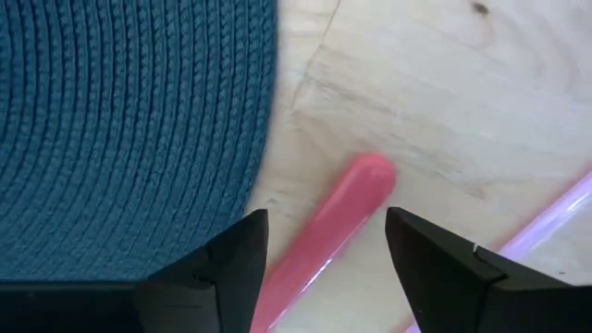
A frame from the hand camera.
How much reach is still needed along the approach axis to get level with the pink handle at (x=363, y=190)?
~1.3 centimeters
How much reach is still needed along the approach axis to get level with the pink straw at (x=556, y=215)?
~0.6 centimeters
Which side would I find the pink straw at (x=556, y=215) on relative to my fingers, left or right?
right
